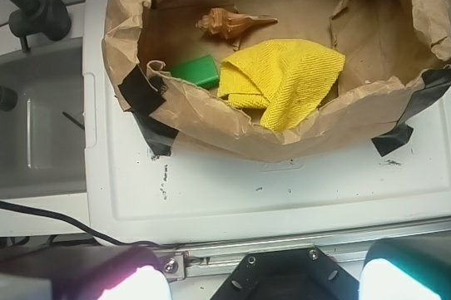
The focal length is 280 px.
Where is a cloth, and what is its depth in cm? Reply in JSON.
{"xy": [288, 76], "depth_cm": 24.7}
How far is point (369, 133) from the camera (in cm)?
20.2
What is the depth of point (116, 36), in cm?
17.6
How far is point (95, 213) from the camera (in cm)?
28.2
